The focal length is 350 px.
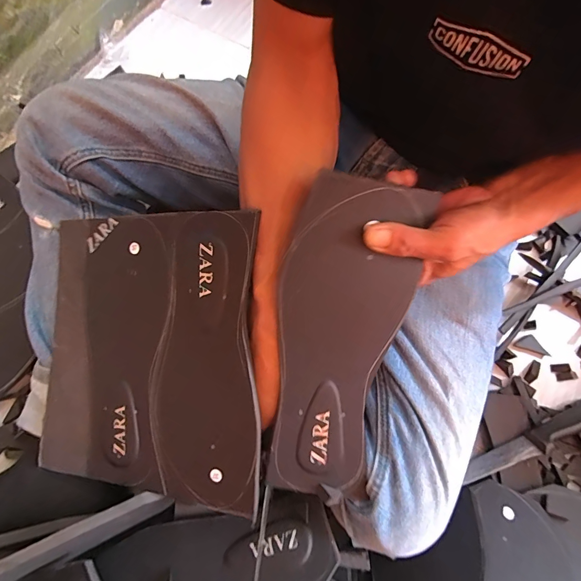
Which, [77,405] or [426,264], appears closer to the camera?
[426,264]

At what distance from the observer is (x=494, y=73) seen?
0.700 feet

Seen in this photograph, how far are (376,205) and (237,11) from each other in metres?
0.631

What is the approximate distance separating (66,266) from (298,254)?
0.834 feet

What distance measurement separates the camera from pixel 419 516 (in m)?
0.286

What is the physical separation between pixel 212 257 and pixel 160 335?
3.55 inches

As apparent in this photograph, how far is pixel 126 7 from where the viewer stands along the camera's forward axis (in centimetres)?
63.4

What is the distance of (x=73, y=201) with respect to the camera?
1.228ft

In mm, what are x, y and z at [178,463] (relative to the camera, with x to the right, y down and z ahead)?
(-100, 154, 311)

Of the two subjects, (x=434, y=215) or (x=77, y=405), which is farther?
(x=77, y=405)

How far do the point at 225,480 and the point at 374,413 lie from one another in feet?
0.465

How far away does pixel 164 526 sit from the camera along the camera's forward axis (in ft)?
1.140

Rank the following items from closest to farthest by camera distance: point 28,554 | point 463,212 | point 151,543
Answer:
1. point 463,212
2. point 28,554
3. point 151,543

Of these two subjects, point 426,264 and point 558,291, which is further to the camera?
point 558,291

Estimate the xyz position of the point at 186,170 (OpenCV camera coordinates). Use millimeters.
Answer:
(-116, -134, 389)

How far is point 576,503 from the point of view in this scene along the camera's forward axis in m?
0.366

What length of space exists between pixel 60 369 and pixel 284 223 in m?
0.277

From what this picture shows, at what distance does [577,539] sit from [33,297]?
62.0 cm

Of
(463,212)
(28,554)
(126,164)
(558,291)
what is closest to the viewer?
(463,212)

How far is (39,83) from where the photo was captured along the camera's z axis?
0.570 meters

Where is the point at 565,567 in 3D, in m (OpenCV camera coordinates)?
(0.249, 0.251, 0.317)

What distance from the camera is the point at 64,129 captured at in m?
0.351

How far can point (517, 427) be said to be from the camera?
0.409 metres
